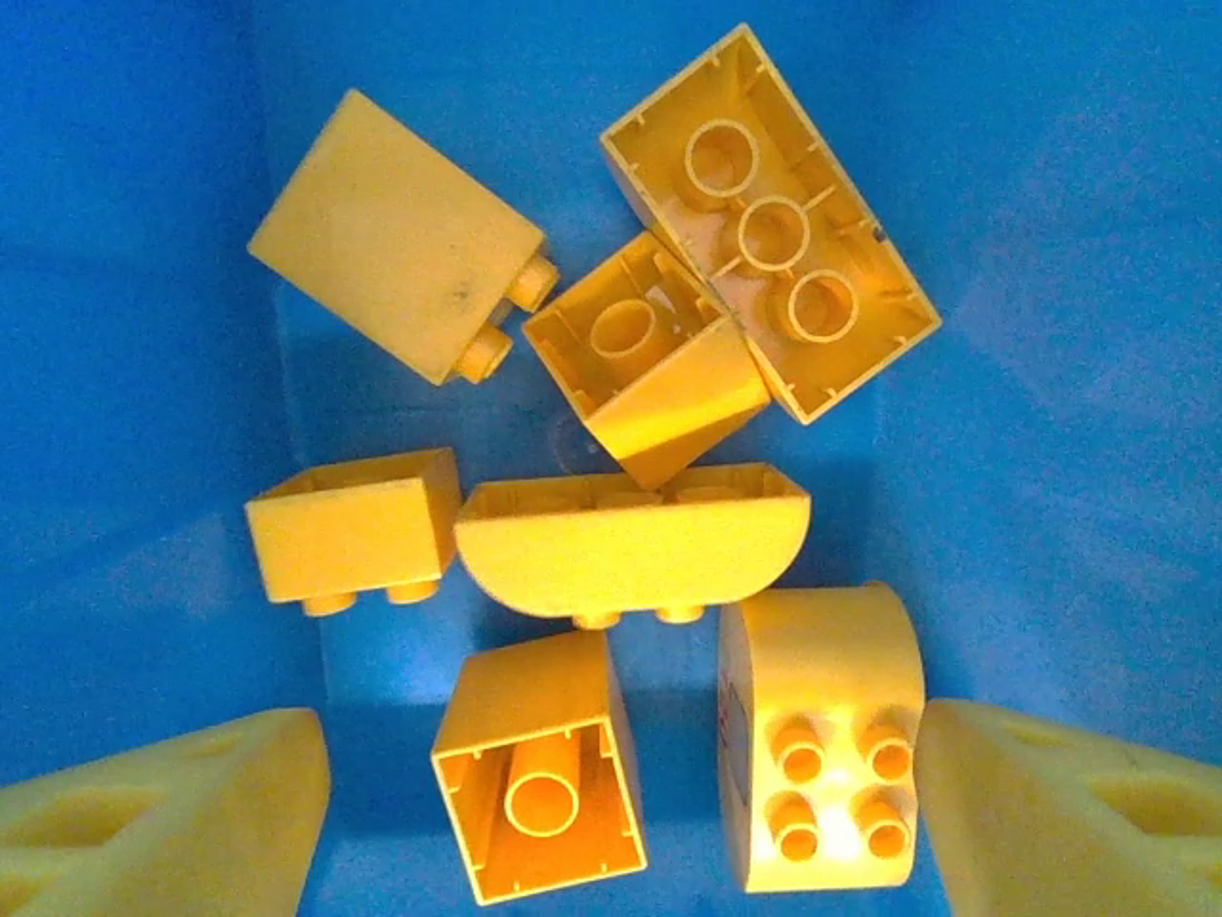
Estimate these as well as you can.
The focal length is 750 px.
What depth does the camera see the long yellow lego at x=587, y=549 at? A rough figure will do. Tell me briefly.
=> In this image, the depth of the long yellow lego at x=587, y=549 is roughly 13 centimeters.
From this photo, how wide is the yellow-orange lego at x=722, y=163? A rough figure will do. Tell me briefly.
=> The yellow-orange lego at x=722, y=163 is roughly 3 centimeters across.
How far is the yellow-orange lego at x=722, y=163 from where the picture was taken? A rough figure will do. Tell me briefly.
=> From where the picture was taken, the yellow-orange lego at x=722, y=163 is about 13 centimeters away.
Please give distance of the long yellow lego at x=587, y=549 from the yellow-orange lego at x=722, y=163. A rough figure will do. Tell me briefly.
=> The long yellow lego at x=587, y=549 and the yellow-orange lego at x=722, y=163 are 7 centimeters apart.
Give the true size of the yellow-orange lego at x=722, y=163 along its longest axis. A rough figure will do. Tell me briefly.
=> At full length, the yellow-orange lego at x=722, y=163 measures close to 6 centimeters.
